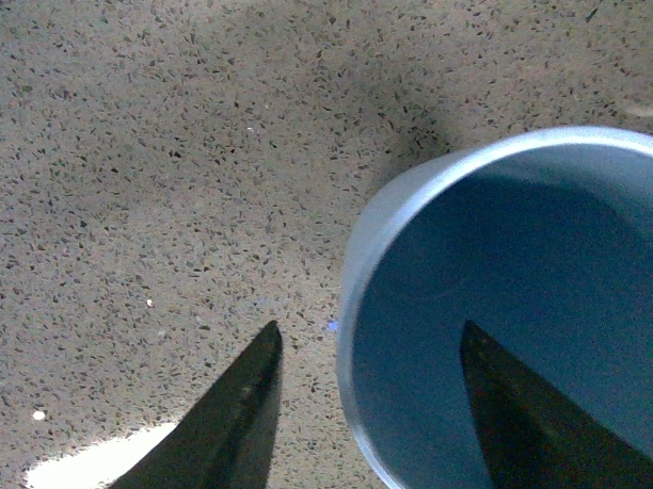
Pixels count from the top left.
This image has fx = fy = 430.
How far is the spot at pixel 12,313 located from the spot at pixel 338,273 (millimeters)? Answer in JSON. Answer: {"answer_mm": 137}
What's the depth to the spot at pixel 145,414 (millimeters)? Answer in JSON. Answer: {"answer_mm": 184}
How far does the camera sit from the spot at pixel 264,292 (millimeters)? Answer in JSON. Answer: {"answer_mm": 178}
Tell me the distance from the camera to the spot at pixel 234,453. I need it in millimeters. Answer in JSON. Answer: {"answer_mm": 69}
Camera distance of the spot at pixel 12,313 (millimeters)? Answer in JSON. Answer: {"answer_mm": 176}
